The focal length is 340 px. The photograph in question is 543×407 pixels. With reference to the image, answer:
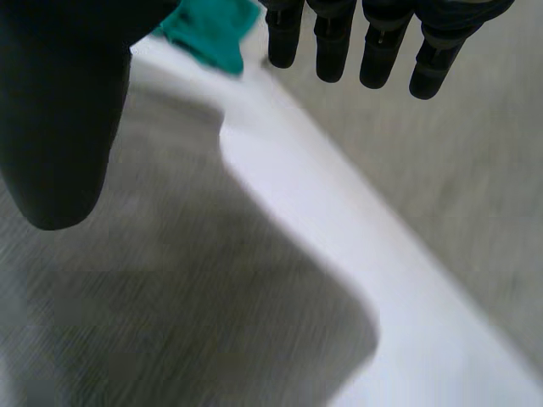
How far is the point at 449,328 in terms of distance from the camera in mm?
469

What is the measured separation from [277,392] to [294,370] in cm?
2.4

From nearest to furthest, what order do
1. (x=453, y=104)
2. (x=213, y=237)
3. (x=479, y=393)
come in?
(x=213, y=237) → (x=479, y=393) → (x=453, y=104)

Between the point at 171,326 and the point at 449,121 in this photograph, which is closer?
the point at 171,326

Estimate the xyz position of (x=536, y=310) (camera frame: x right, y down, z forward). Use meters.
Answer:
(0.420, 0.173, 0.519)

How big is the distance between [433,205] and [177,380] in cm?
58.1

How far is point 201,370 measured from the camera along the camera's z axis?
7.84 inches

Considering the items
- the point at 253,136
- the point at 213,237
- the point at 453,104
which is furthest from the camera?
the point at 453,104

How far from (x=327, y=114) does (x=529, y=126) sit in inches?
15.64

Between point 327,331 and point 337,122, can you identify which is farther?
point 337,122

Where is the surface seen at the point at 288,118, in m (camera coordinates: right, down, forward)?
(0.042, -0.179, 0.724)

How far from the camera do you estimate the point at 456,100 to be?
0.62 m

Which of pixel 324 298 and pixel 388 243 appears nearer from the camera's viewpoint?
pixel 324 298

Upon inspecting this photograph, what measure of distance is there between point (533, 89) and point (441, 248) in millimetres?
303

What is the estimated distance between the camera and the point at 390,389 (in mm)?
283

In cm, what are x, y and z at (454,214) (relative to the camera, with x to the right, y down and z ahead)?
(33.9, 2.4, 60.6)

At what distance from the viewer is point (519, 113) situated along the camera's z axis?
1.819 ft

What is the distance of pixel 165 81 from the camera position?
0.45 metres

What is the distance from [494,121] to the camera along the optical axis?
22.71 inches

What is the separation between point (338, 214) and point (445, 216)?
25.0cm

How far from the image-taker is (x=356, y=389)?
0.26m

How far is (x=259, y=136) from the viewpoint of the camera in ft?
1.72

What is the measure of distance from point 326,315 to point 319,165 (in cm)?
36.5
